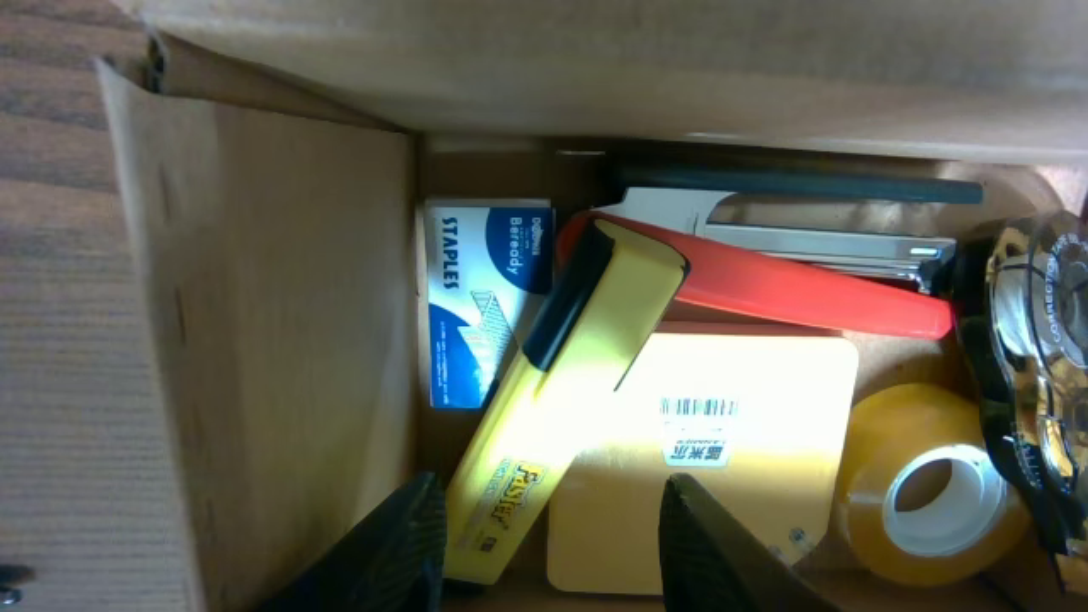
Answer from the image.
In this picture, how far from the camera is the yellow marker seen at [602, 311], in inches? 4.3 inches
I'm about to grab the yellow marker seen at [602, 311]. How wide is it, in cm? 2.4 centimeters
